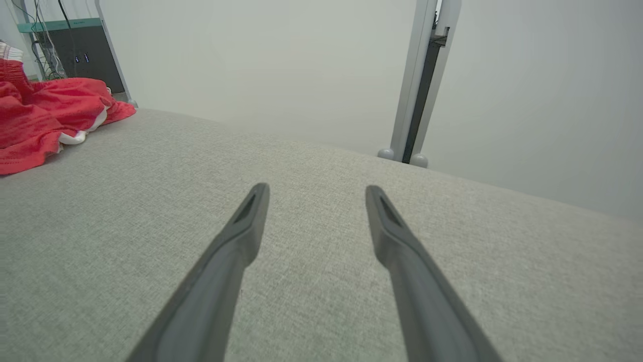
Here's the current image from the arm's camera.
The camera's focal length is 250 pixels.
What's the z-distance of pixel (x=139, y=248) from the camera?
approx. 16.7 cm
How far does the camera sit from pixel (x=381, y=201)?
approx. 9.5 cm
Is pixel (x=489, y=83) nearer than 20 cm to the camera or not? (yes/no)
no
